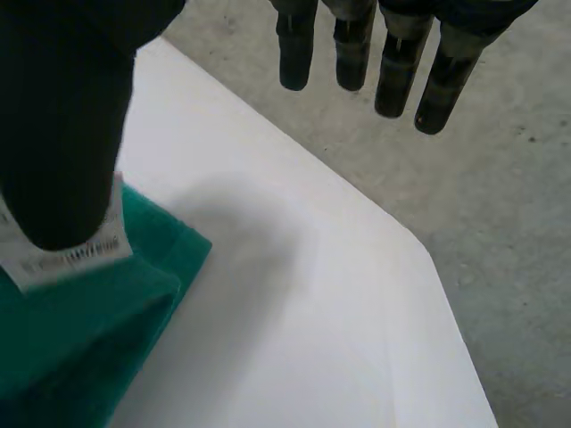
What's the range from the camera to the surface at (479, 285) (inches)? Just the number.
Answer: 23.2
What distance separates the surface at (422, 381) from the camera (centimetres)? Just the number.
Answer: 25.2
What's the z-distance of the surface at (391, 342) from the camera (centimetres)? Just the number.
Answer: 26.7
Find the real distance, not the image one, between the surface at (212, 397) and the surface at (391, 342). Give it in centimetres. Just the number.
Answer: 16.7
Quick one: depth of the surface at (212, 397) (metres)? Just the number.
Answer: 0.145
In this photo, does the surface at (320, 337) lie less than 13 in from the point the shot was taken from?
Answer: Yep.
